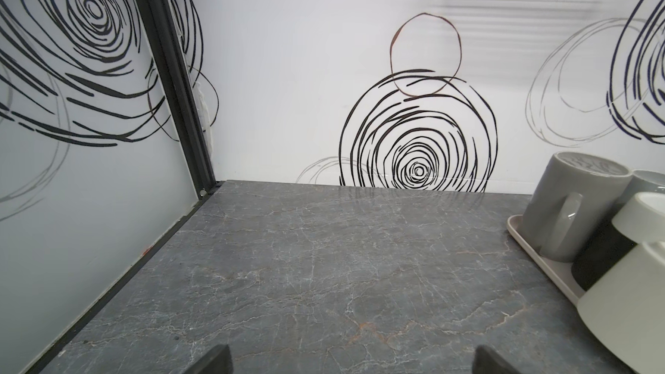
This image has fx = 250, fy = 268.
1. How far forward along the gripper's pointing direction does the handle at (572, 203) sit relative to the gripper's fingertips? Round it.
8 inches
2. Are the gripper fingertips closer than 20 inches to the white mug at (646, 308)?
yes
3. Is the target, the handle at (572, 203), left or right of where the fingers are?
right
